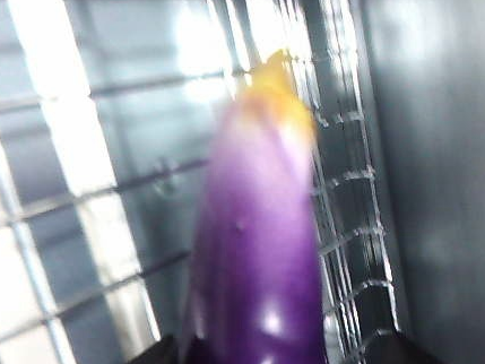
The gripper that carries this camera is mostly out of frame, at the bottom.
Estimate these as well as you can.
the move, not forward, that aims the claw at the eggplant near column 262, row 331? No need to be exact.
1 cm left, 1 cm up.
